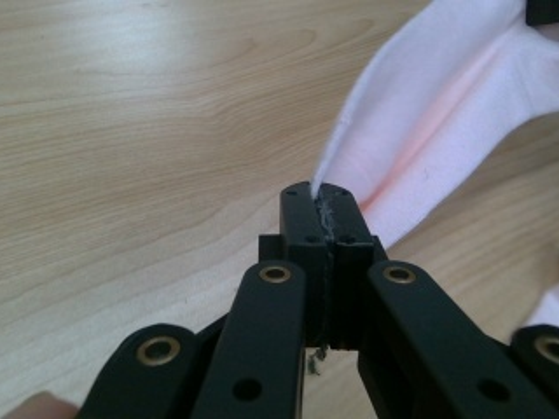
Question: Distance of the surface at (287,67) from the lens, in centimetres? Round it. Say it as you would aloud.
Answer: Twenty-two centimetres

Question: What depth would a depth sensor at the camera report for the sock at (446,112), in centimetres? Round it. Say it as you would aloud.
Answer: Seventeen centimetres

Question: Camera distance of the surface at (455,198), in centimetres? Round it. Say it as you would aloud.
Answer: Nineteen centimetres

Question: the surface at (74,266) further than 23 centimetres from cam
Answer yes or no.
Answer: No

